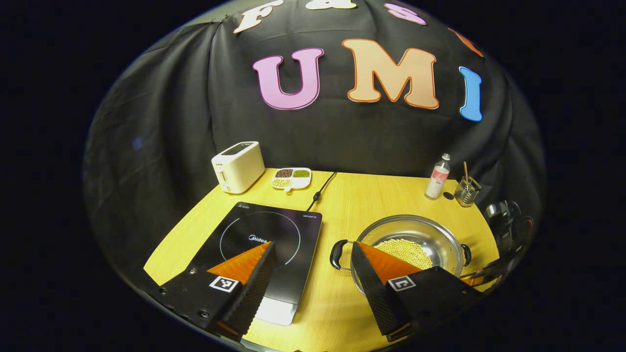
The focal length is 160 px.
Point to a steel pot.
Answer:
(443, 241)

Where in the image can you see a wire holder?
(467,191)

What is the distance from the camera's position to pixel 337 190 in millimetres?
554

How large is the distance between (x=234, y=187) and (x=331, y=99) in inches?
19.83

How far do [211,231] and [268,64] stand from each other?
696mm

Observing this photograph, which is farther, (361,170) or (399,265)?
(361,170)

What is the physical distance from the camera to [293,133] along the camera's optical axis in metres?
0.603

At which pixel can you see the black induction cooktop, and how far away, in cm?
(264,230), 33.6 cm

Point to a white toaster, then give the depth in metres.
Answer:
(237, 166), 0.502 metres

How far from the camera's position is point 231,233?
0.317 metres

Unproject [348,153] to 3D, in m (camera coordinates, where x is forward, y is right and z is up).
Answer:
(0.601, 0.138, 0.121)

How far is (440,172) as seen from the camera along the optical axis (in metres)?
0.397

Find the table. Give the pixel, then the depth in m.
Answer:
[372,200], 0.488 m

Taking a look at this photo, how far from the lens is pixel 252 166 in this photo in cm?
58.7

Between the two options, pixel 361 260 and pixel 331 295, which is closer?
pixel 361 260

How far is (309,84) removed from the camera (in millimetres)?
459

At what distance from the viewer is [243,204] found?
0.418m

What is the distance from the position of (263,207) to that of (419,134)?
0.617 meters

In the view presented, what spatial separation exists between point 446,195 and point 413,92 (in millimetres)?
466

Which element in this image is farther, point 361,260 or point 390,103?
point 390,103

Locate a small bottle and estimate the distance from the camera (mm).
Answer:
(437, 176), 409 mm

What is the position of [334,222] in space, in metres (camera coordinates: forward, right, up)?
(0.417, 0.058, -0.133)

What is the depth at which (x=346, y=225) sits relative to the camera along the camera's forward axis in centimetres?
40.3
